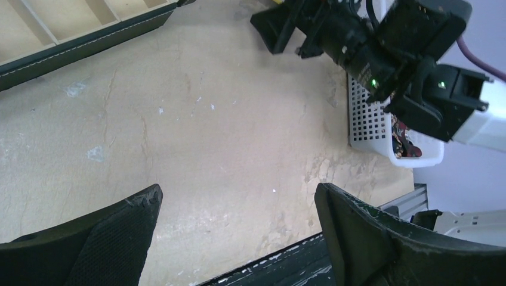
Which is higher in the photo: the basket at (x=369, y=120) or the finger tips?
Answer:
The basket at (x=369, y=120).
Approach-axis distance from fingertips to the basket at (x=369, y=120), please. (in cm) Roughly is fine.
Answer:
28 centimetres.
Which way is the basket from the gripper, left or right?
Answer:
Right.
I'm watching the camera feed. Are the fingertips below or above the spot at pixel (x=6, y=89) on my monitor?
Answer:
Below.
